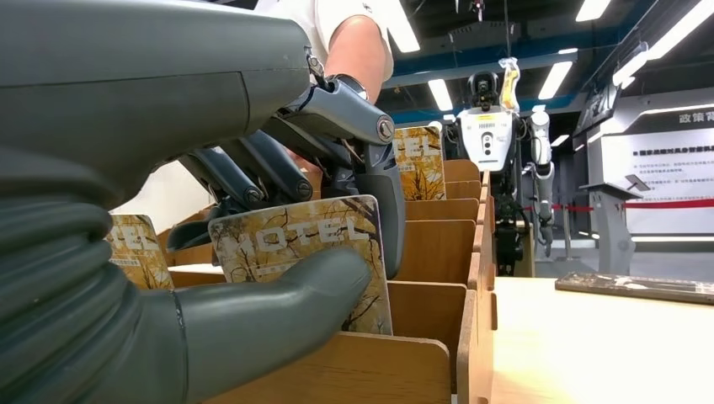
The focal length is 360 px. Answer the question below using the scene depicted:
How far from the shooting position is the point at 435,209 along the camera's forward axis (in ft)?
0.58

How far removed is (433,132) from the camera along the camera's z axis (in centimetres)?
17.6

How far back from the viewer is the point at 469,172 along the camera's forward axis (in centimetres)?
21.9
